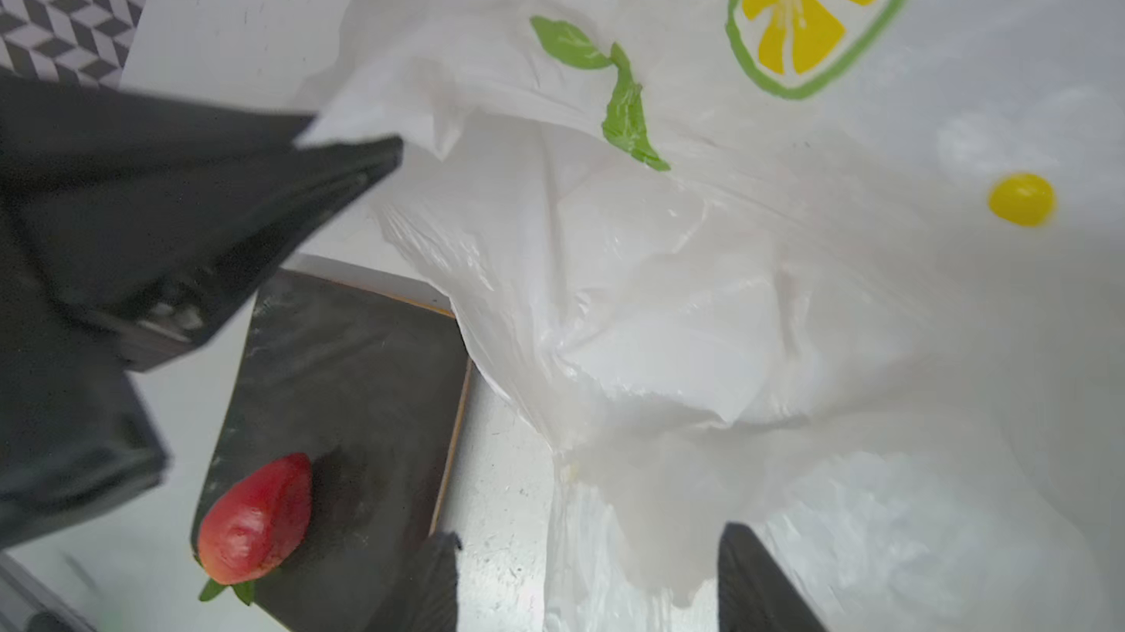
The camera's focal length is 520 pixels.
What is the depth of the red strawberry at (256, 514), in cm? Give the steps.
Physical size ~ 5.1 cm
Edges: (235, 484), (287, 557)
Apparent size = sqrt((287 - 235)**2 + (557 - 484)**2) = 90 px
Depth = focal length * physical size / apparent size = 520 * 5.1 / 90 = 29.5 cm
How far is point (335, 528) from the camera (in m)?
0.328
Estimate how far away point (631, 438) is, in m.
0.275
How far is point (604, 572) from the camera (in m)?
0.251
